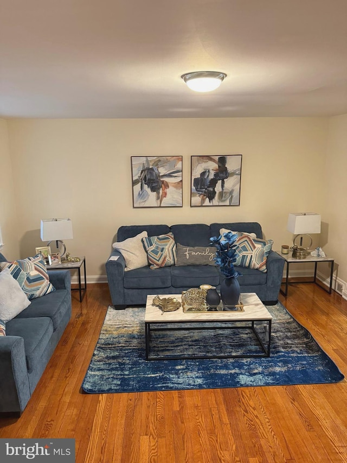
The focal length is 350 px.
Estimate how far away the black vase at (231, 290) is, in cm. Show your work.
Edges: (230, 277), (230, 307)
Actual span ~ 30.0 cm
Span in pixels = 307 - 277 = 30 px
Distance from the camera = focal length * actual span / span in pixels = 350 * 30.0 / 30 = 350.0 cm
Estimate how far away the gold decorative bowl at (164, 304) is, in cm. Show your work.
Edges: (152, 302), (181, 306)
Actual span ~ 30.0 cm
Span in pixels = sqrt((181 - 152)**2 + (306 - 302)**2) = 29 px
Distance from the camera = focal length * actual span / span in pixels = 350 * 30.0 / 29 = 362.1 cm
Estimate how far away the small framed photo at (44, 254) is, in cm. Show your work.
Edges: (46, 246), (46, 264)
Actual span ~ 24.2 cm
Span in pixels = 264 - 246 = 18 px
Distance from the camera = focal length * actual span / span in pixels = 350 * 24.2 / 18 = 470.6 cm
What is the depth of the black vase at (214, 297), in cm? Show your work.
Edges: (213, 288), (213, 307)
Actual span ~ 19.6 cm
Span in pixels = 307 - 288 = 19 px
Distance from the camera = focal length * actual span / span in pixels = 350 * 19.6 / 19 = 361.1 cm
